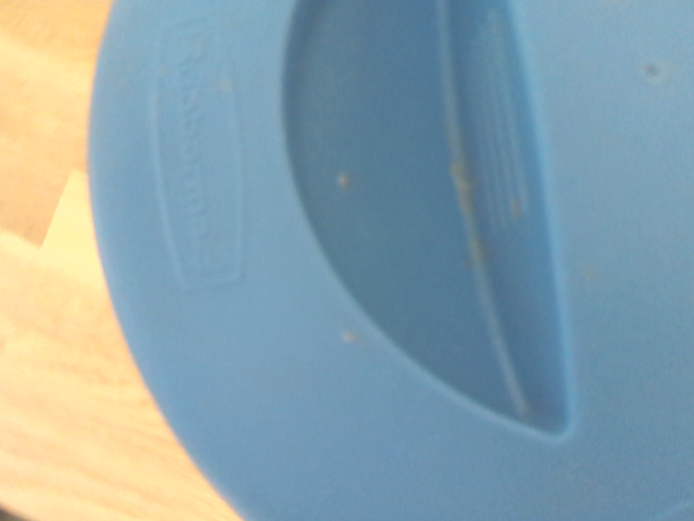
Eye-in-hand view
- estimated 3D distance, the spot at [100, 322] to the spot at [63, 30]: 6 in
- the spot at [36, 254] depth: 15 in
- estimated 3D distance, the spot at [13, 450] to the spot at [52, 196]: 6 in
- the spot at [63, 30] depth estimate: 15 in
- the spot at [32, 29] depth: 15 in
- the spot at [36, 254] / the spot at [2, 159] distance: 2 in
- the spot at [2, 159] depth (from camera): 15 in
